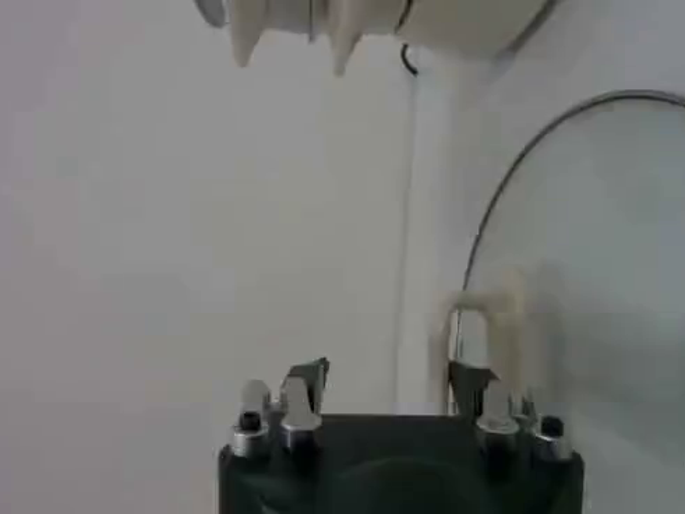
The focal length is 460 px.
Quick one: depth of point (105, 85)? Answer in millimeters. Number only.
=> 593
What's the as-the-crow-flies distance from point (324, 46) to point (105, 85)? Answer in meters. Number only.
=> 0.285
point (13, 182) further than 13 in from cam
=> yes
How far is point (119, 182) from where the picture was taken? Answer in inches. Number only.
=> 23.2
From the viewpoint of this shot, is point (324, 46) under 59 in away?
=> yes
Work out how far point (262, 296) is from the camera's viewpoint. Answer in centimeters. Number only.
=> 60.3
